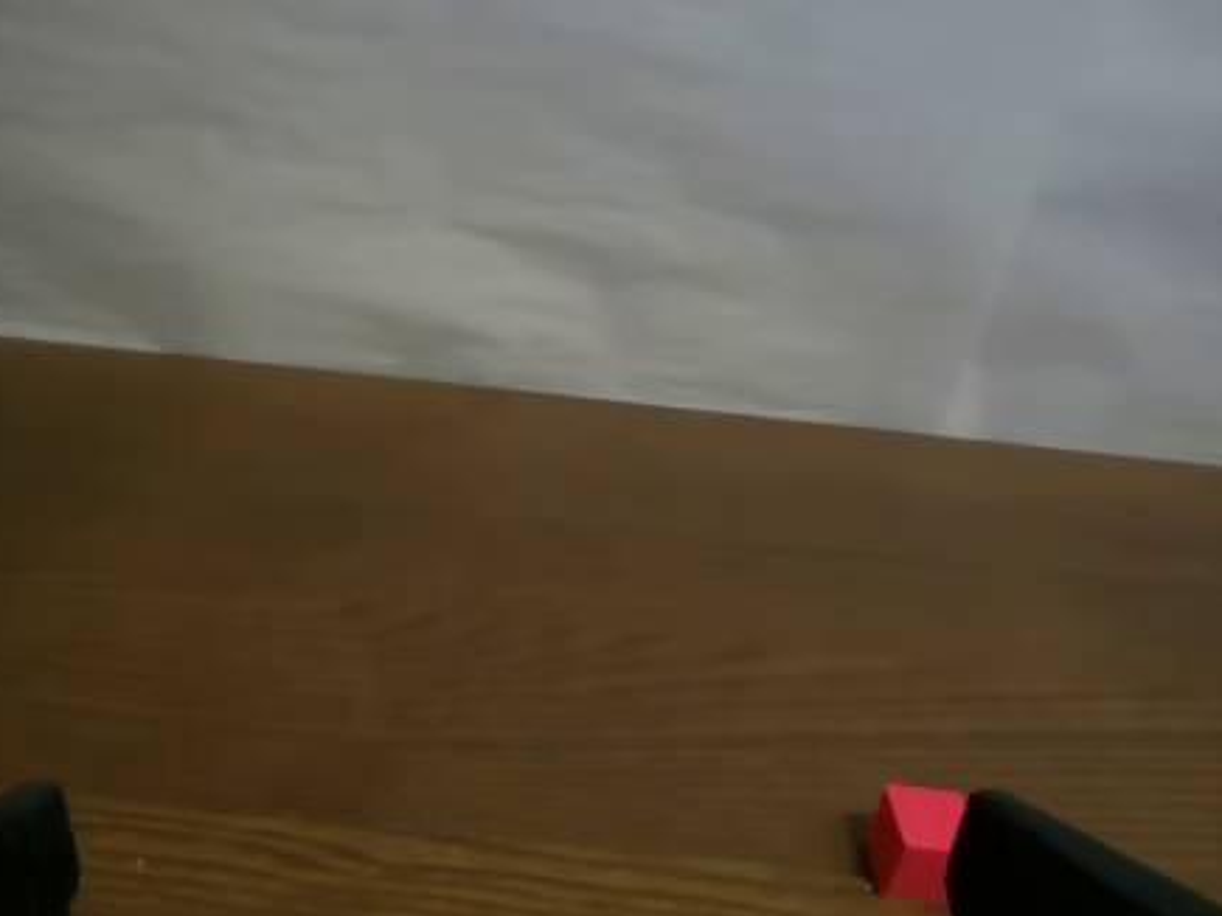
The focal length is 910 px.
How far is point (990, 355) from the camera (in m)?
0.619
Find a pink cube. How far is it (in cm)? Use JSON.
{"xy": [917, 824], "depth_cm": 29.6}
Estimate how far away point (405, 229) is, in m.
0.608
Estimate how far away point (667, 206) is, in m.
0.587
